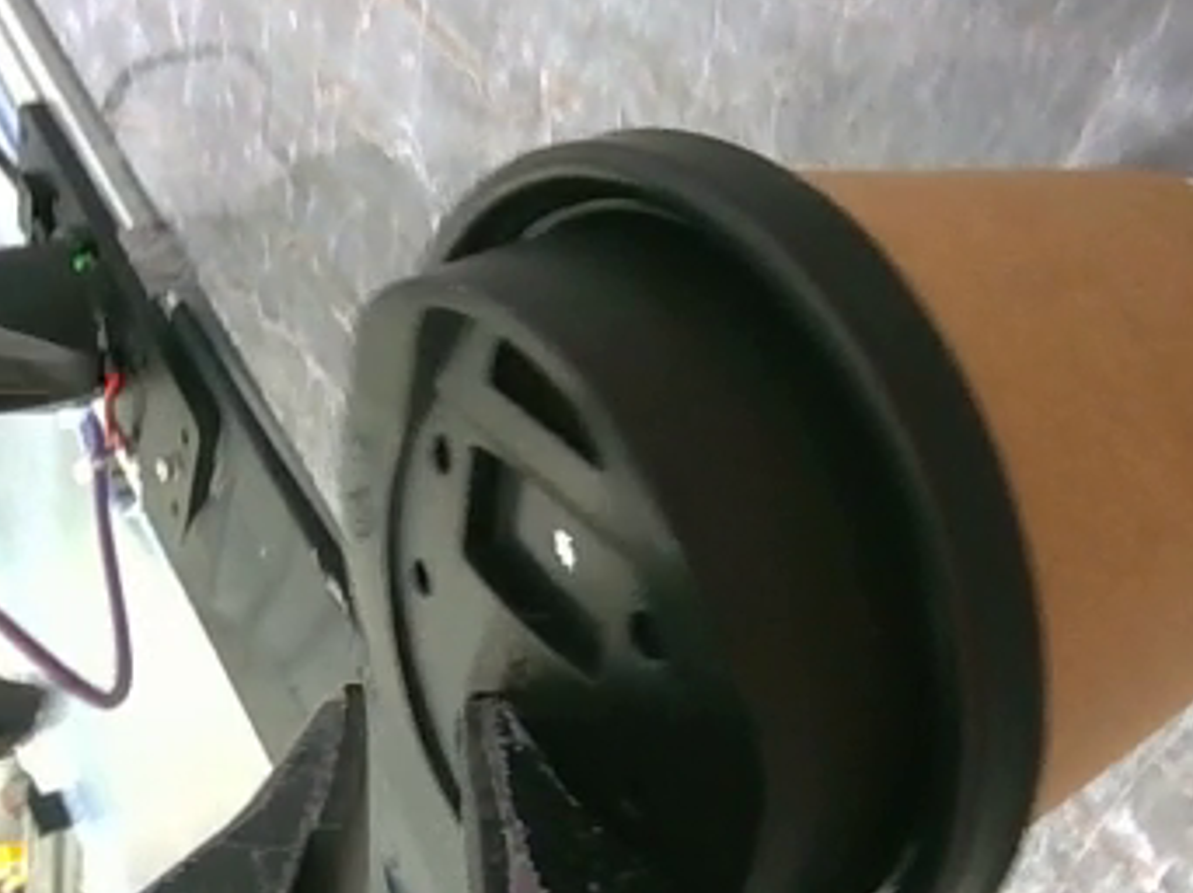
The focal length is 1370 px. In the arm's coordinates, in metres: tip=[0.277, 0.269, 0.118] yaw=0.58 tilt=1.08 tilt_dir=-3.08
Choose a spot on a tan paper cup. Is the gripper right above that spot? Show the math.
Tan paper cup: pixel (1173, 350)
Going straight down, the gripper lands at: (1038, 525)
Error right in the image ≈ 0.045 m
Error up in the image ≈ 0.046 m
Image right, in the arm's axes = (cos(yaw), sin(yaw)) = (cos(0.58), sin(0.58)) = (0.836, 0.548)
Image up, in the arm's axes = (-sin(yaw), cos(yaw)) = (-0.548, 0.836)
Move = error right · image right + error up · image up = 0.045 · (0.836, 0.548) + 0.046 · (-0.548, 0.836) = (0.012, 0.063) m
Target = tip + move = (0.277, 0.269) + (0.012, 0.063) = (0.289, 0.332) m
Distance to move = √(0.012² + 0.063²) = 0.064 m
Lined up (within 0.02 m)? 0.064 ≥ 0.02, so no
